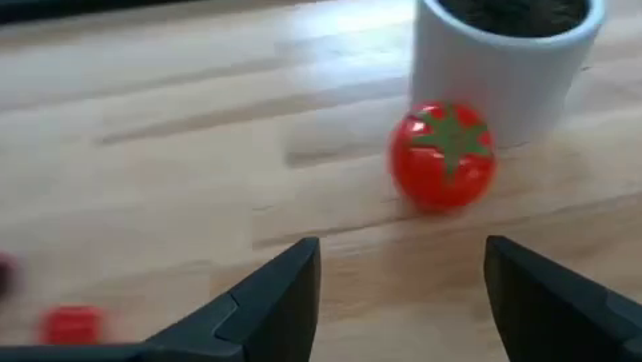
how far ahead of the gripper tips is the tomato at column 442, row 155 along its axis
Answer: 9.3 cm
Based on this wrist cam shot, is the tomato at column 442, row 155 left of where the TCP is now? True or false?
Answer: False
